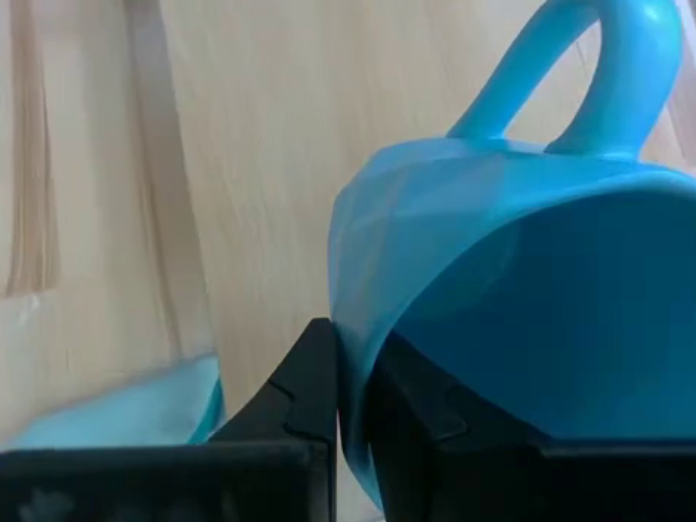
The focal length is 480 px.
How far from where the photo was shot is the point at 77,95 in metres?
0.267

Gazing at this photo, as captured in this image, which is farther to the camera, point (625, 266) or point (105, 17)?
point (105, 17)

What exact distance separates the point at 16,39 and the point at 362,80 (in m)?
0.214

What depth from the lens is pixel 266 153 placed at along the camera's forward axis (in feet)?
0.728

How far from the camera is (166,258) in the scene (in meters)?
0.257

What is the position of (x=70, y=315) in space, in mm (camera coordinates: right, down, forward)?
(-151, 30, 250)

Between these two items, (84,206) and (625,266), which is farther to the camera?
(84,206)

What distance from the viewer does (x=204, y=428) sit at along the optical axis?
0.769 ft

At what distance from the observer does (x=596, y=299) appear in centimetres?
12.4

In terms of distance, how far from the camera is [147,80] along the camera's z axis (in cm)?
27.1

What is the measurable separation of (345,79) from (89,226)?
160mm

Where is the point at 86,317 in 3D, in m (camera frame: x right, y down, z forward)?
(-0.142, 0.030, 0.250)

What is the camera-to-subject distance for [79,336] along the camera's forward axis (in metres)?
0.249

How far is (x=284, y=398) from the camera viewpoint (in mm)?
70

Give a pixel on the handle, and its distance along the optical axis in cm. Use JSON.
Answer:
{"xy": [581, 68], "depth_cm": 23.6}

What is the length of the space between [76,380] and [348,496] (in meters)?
0.155

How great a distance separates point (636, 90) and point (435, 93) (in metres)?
0.153

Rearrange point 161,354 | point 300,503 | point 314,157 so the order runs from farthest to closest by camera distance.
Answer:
1. point 161,354
2. point 314,157
3. point 300,503
